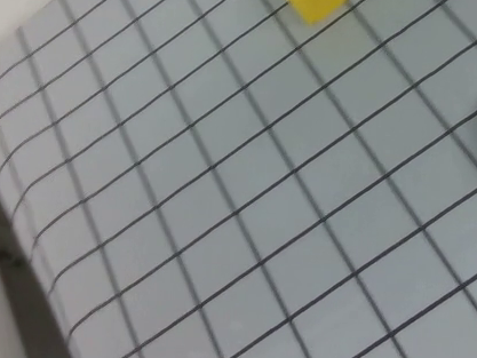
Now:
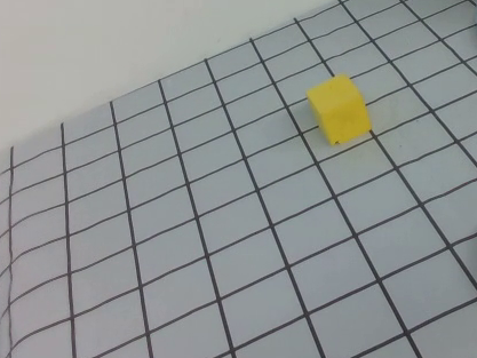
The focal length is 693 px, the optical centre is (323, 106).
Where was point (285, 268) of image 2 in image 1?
[292, 172]
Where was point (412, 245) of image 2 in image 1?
[412, 132]
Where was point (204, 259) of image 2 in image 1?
[209, 171]
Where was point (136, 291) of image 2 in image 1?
[153, 212]
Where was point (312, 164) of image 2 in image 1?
[294, 49]
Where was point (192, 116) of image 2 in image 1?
[153, 3]
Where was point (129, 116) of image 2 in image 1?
[87, 10]
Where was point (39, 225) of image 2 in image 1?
[35, 153]
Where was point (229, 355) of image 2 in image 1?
[258, 267]
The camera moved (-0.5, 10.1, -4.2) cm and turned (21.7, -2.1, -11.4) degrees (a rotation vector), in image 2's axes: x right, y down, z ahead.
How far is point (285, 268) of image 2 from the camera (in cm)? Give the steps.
Same point in image 1: (292, 172)
Lens distortion: small
Without the rotation = (292, 172) rotated by (-21.7, 2.1, 11.4) degrees = (273, 453)
Parallax in y = 453 - 268 = 185 px
Pixels from centre = 453 - 106 = 347 px
Depth = (focal length * move down - pixels from centre * move ahead) / parallax = (693 * 10.1 - 347 * (-4.2)) / 185 = (6999.3 - (-1457.4)) / 185 = 8456.7 / 185 = 45.7 cm
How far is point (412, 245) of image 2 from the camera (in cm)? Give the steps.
Same point in image 1: (412, 132)
Lens distortion: small
Without the rotation = (412, 132) rotated by (-21.7, 2.1, 11.4) degrees = (412, 434)
Parallax in y = 434 - 245 = 189 px
Pixels from centre = 434 - 106 = 328 px
Depth = (focal length * move down - pixels from centre * move ahead) / parallax = (693 * 10.1 - 328 * (-4.2)) / 189 = (6999.3 - (-1377.6)) / 189 = 8376.9 / 189 = 44.3 cm
